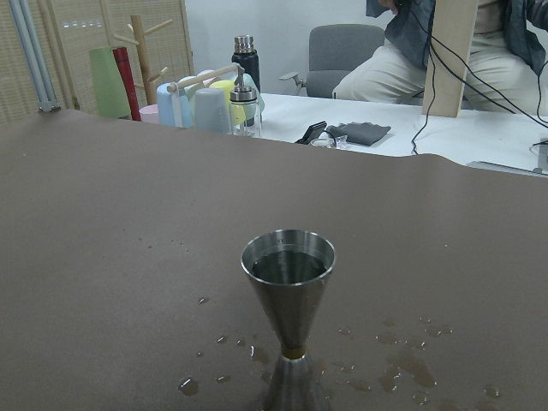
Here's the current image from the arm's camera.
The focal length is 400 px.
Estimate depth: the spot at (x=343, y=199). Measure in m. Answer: Maybe 0.487 metres.
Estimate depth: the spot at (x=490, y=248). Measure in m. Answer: Maybe 0.386 metres.
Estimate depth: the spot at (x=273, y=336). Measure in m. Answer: Maybe 0.302 metres.
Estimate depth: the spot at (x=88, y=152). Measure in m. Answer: Maybe 0.674 metres.
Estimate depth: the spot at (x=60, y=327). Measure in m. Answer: Maybe 0.319 metres.
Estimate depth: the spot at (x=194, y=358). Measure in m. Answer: Maybe 0.287 metres.
